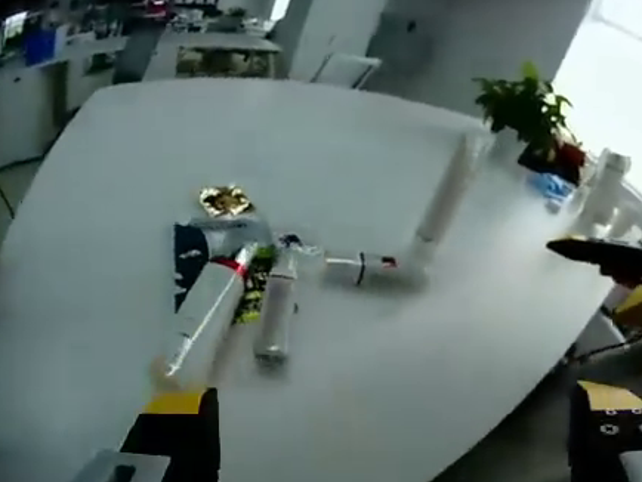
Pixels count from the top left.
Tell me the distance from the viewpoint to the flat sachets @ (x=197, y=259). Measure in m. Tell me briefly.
0.32 metres.
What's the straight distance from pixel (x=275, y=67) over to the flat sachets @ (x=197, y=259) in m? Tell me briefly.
I get 2.96 metres.
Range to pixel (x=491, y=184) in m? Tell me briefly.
The depth is 0.72 metres.
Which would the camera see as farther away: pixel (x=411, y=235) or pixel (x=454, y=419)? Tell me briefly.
Pixel (x=411, y=235) is deeper.
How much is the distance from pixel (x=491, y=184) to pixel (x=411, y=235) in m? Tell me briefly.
Close to 0.44 metres.
